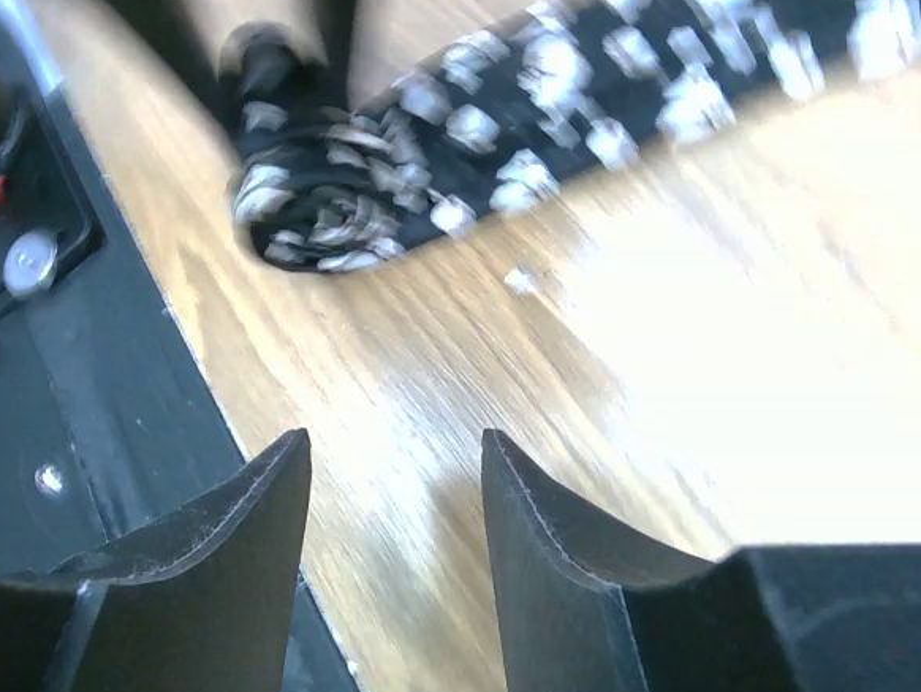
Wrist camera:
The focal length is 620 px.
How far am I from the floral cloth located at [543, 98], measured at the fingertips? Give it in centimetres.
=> 12.9
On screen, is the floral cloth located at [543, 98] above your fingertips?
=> yes
